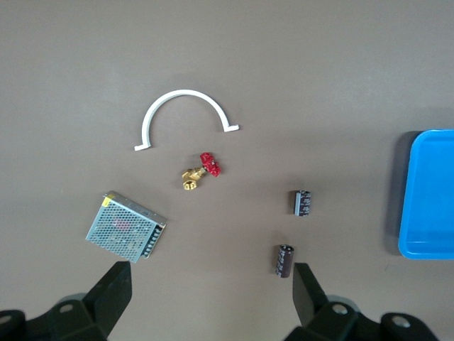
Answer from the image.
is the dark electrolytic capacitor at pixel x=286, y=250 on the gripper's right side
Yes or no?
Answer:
yes
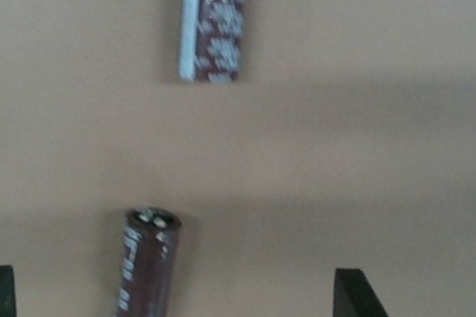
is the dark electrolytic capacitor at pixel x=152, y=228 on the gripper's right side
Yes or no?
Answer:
no
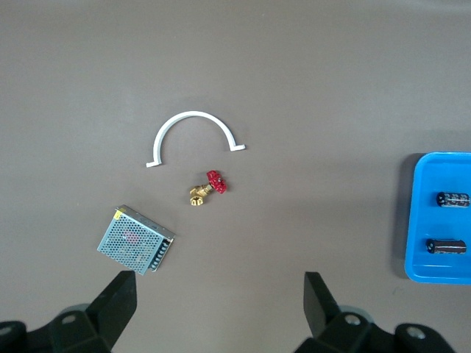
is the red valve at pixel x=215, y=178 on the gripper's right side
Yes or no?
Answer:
no
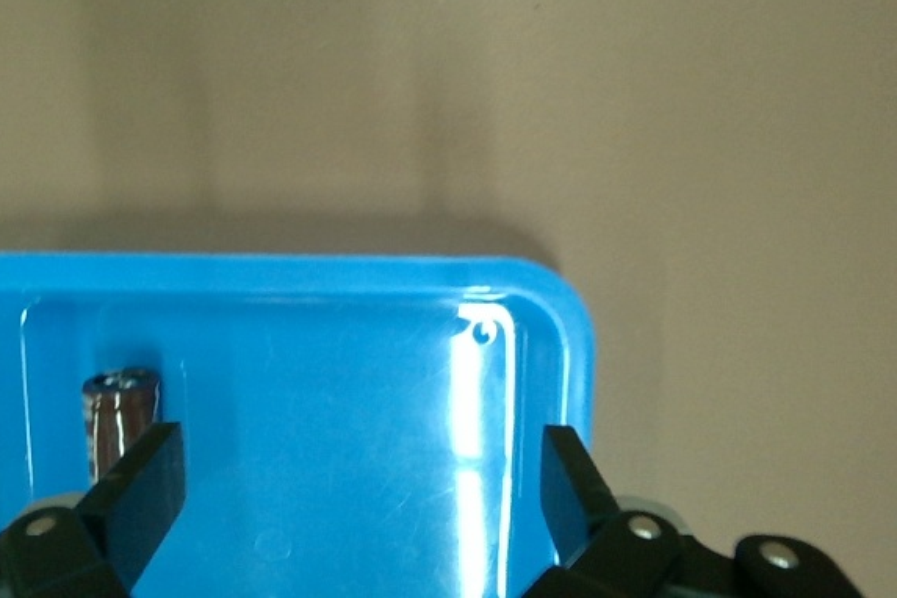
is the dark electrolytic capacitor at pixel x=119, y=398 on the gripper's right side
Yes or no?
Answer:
no
